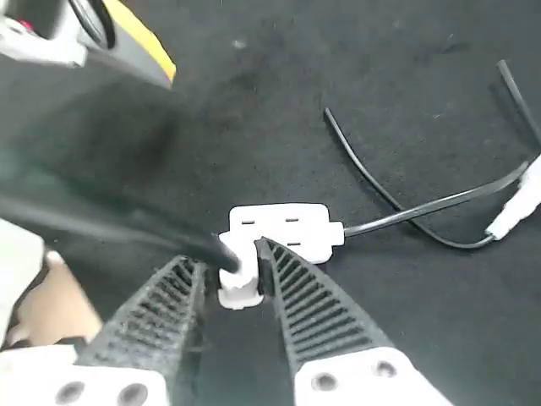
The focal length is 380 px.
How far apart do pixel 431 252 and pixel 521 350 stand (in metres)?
0.06

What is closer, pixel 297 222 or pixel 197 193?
pixel 297 222

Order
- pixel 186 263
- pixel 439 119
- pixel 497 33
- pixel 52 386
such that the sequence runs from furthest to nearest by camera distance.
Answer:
1. pixel 497 33
2. pixel 439 119
3. pixel 186 263
4. pixel 52 386

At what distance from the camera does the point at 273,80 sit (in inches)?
9.47

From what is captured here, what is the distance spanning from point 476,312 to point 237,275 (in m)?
0.14

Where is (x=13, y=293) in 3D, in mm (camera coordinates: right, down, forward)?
(-121, 47, 184)

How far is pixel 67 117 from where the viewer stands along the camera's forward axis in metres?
0.23

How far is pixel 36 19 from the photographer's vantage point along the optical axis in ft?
0.46

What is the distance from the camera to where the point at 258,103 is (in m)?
0.23

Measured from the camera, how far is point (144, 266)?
0.658 ft

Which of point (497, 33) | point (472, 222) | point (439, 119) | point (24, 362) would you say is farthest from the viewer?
point (497, 33)

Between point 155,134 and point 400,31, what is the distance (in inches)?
6.69

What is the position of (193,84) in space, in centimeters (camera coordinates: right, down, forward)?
(-4.5, -7.0, 24.2)

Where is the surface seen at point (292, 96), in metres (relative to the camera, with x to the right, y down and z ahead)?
(0.016, -0.062, 0.236)

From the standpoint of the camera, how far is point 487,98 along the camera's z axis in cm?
23.2

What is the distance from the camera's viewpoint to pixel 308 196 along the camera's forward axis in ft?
0.69

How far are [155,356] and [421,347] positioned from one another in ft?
0.48

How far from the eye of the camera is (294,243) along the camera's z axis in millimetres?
184

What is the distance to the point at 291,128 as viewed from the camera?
228 millimetres

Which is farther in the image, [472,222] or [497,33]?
[497,33]

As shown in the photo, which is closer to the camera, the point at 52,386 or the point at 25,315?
the point at 52,386

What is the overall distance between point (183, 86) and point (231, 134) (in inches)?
1.83

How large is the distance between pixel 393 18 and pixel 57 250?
250mm
